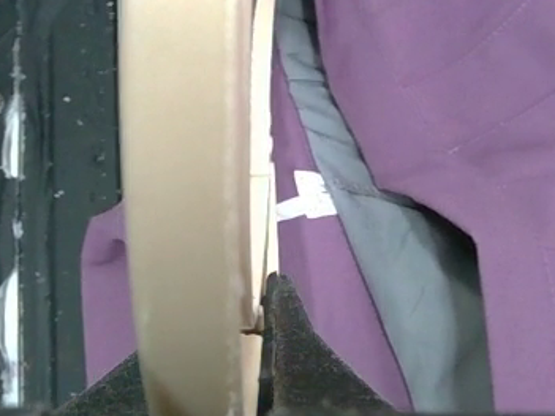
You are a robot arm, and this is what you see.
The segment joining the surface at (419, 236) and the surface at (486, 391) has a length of 7 centimeters.
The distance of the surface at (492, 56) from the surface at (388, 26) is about 6 centimeters.
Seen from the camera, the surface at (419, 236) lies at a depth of 31 centimeters.
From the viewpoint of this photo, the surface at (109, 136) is 41 centimeters away.
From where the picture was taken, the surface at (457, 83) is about 35 centimeters away.
